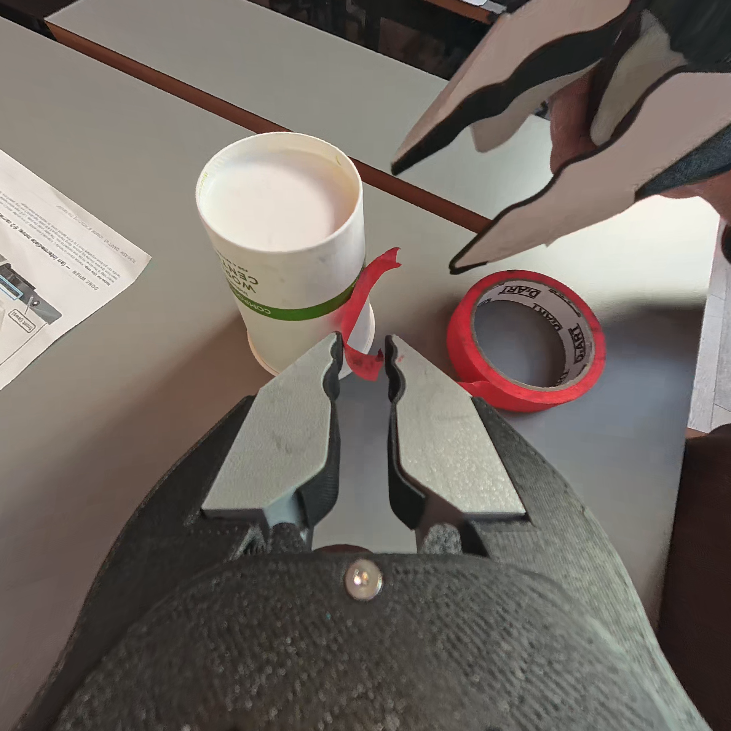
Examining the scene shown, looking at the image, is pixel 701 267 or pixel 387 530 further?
pixel 701 267

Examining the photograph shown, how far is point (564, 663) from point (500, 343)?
0.663 feet

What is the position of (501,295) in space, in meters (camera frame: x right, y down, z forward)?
(0.101, -0.052, 0.228)

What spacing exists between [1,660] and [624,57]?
0.388 metres

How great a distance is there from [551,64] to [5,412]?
0.331 metres

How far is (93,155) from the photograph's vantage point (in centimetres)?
26.0

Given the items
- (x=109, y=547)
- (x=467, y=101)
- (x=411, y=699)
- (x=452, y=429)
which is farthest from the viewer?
(x=109, y=547)

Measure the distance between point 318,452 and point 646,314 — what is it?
0.288m

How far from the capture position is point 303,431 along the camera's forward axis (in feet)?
0.270

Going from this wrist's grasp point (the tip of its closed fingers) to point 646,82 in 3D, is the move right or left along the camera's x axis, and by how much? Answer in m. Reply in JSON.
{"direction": "right", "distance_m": 0.113}

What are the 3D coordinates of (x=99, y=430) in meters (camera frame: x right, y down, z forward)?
(-0.160, 0.039, 0.185)

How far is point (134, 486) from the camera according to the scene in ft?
0.576

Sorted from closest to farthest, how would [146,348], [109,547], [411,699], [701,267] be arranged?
[411,699] → [109,547] → [146,348] → [701,267]

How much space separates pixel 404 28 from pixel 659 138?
3.046 m

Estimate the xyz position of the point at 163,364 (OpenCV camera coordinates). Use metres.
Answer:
(-0.133, -0.001, 0.202)

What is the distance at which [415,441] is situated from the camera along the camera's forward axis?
79mm

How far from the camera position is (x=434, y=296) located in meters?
0.233

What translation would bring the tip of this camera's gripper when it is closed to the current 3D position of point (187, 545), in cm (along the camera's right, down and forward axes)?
(-3.3, 4.9, -9.4)

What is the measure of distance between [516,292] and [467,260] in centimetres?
11.6

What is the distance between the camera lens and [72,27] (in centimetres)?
31.9

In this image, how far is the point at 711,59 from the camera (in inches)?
4.15

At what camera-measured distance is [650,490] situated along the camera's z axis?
193mm

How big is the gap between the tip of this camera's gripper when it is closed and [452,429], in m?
0.080

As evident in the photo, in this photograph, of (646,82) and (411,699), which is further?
(646,82)

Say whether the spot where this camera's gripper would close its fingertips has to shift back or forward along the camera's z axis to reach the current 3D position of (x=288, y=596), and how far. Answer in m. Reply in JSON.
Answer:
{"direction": "back", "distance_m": 0.104}

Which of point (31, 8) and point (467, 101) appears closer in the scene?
point (467, 101)

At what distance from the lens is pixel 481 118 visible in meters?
0.131
